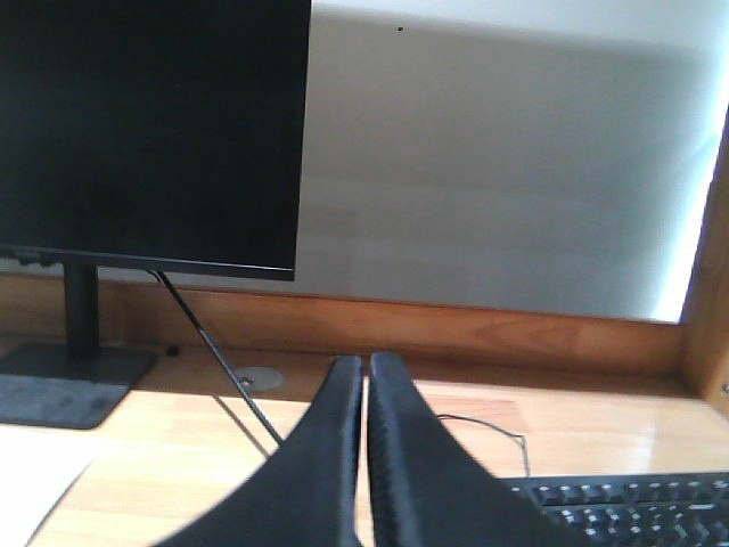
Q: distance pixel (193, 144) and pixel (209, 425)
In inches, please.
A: 11 inches
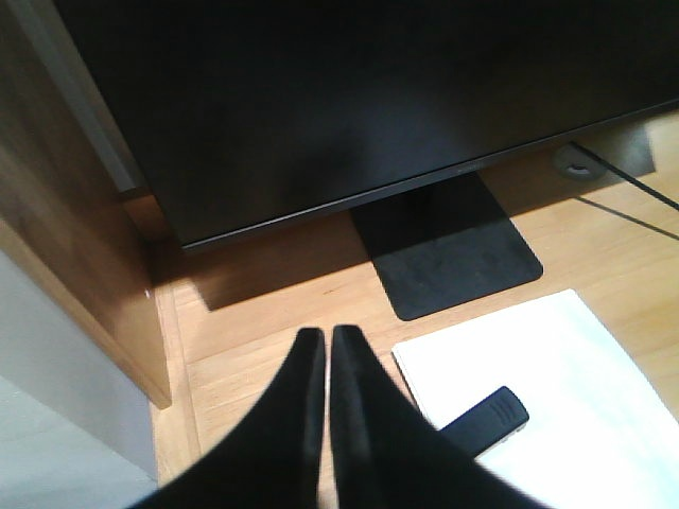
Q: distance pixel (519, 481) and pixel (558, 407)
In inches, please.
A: 3 inches
